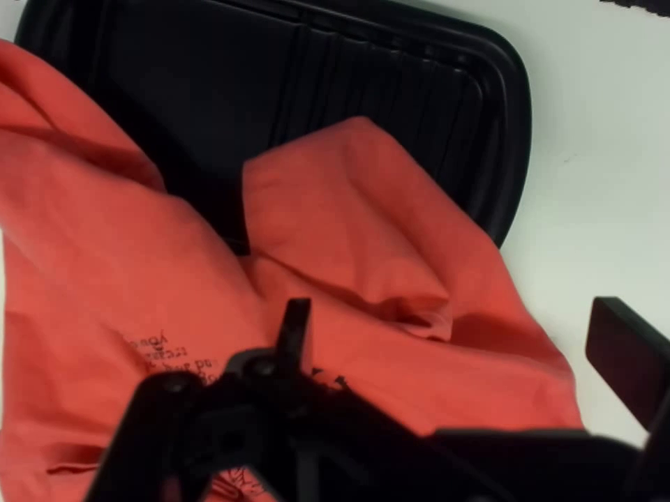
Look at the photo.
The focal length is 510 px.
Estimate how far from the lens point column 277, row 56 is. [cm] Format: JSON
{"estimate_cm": 27.5}
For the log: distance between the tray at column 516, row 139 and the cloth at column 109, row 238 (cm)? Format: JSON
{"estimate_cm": 19.8}
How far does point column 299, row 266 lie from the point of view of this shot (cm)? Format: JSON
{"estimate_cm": 25.7}
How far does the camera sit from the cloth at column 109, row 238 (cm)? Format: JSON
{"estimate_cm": 23.3}
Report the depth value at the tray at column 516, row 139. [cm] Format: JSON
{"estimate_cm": 25.1}
